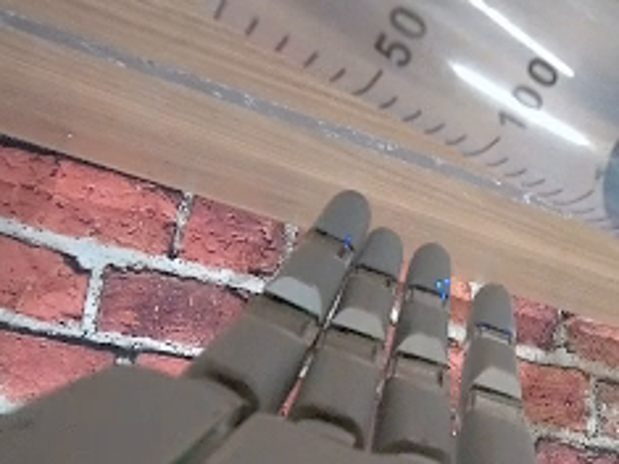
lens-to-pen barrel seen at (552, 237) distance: Pen barrel not visible
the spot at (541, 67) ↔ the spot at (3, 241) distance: 557 millimetres
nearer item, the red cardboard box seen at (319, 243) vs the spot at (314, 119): Not visible
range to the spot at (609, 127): 128 millimetres
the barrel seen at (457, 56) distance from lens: 125 millimetres
